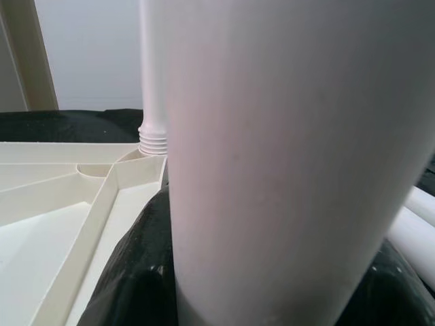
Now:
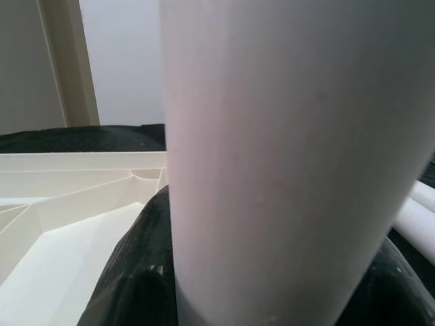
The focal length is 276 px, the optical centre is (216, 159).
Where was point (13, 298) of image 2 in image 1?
out of view
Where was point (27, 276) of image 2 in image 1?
out of view
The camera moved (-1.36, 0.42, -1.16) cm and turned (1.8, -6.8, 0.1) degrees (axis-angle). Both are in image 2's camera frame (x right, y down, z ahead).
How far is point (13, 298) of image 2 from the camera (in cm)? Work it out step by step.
In image 1: out of view, so can't triangulate
Depth by eye ~ 19.6 cm
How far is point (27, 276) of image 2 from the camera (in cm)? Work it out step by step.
In image 1: out of view, so can't triangulate
Depth by eye ~ 21.4 cm
